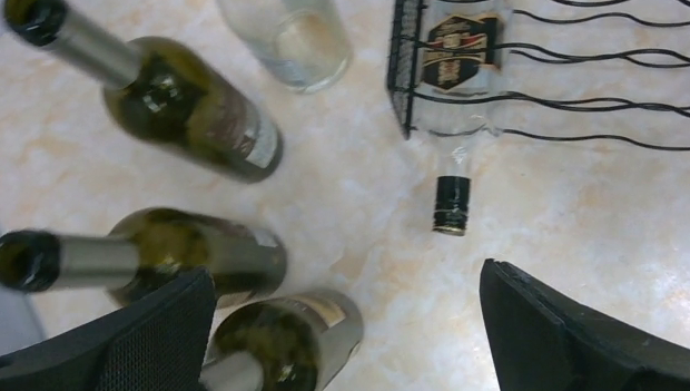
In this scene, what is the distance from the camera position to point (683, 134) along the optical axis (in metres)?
0.431

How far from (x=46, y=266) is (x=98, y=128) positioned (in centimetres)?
38.6

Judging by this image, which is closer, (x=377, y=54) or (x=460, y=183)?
(x=460, y=183)

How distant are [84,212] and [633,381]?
0.574m

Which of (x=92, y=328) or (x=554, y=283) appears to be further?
(x=554, y=283)

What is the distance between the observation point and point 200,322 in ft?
0.434

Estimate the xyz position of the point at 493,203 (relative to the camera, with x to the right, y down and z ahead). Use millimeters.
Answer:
(141, 7, 455)

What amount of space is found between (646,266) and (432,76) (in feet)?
0.842

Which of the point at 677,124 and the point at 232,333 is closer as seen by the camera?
the point at 232,333

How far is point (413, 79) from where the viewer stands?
422 mm

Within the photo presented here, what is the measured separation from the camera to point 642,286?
1.380 ft

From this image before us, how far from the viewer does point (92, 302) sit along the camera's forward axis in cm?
51.9

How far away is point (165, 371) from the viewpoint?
0.346 ft

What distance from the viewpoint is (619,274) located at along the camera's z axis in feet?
1.396

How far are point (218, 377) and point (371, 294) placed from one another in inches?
10.31

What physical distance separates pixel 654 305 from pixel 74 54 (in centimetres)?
47.8

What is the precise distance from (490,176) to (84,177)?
0.440m

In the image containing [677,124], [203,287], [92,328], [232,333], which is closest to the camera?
[92,328]

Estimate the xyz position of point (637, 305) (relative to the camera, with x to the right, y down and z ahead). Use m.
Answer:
(0.261, 0.098, 0.419)

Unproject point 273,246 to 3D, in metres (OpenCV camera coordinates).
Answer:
(-0.066, 0.047, 0.446)

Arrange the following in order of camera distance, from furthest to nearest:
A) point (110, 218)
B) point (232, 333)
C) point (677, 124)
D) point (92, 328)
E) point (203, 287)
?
point (110, 218) → point (677, 124) → point (232, 333) → point (203, 287) → point (92, 328)

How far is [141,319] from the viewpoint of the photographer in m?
0.097

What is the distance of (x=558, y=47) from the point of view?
1.521 ft
